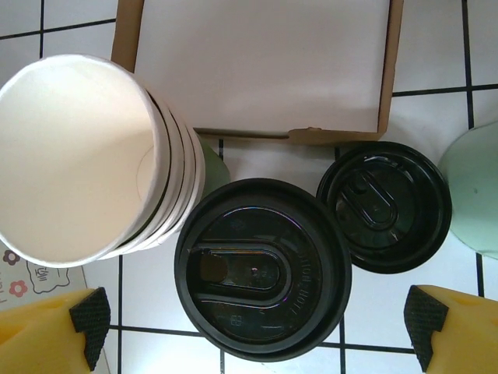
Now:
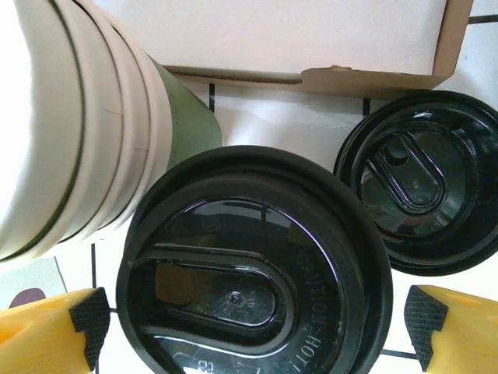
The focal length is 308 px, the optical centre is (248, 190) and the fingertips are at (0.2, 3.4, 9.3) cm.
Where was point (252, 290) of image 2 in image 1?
[265, 266]
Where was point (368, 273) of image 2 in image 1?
[336, 256]
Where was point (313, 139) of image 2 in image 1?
[299, 178]
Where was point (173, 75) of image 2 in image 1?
[198, 134]
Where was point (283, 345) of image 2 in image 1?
[285, 298]
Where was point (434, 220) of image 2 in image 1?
[392, 234]
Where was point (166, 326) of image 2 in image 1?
[209, 293]
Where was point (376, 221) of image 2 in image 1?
[349, 236]
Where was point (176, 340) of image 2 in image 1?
[216, 302]
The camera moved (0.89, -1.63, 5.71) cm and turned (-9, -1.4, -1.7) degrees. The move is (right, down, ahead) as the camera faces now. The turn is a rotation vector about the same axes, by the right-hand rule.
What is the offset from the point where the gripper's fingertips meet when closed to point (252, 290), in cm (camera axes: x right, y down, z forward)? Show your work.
Same point in image 1: (265, 266)
Lens distortion: small
With the camera's turn undone = (265, 266) rotated by (9, 1.4, 1.7) degrees = (271, 217)
Shift in y = 217 - 290 = -73 px
Pixels from centre = 217 - 190 = 27 px
Depth = (focal length * move down - pixels from centre * move ahead) / shift = (308 * (-1.63) - 27 * 5.71) / (-73) = (-502.04 - 154.17) / (-73) = -656.21 / (-73) = 9.0 cm
Right of the camera = (x - centre x) * depth / focal length = (252 - 248) * 9.0 / 308 = 0.1 cm
Down from the camera = (y - centre y) * depth / focal length = (290 - 190) * 9.0 / 308 = 2.9 cm
From the fingertips = (right, down, depth) - fingertips = (0.1, 2.9, 9.0) - (0.2, 3.4, 9.3) = (-0.1, -0.5, -0.3) cm
Between the fingers? yes
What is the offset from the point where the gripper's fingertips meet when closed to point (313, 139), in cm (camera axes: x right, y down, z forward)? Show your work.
Same point in image 1: (299, 178)
Lens distortion: small
With the camera's turn undone = (299, 178) rotated by (9, 1.4, 1.7) degrees = (309, 130)
Shift in y = 130 - 139 = -9 px, too small to triangulate
Depth ≈ 19.4 cm
Right of the camera = (x - centre x) * depth / focal length = (313 - 248) * 19.4 / 308 = 4.1 cm
Down from the camera = (y - centre y) * depth / focal length = (139 - 190) * 19.4 / 308 = -3.2 cm
From the fingertips = (right, down, depth) - fingertips = (4.1, -3.2, 19.4) - (0.2, 3.4, 9.3) = (3.9, -6.6, 10.1) cm
Between the fingers? no
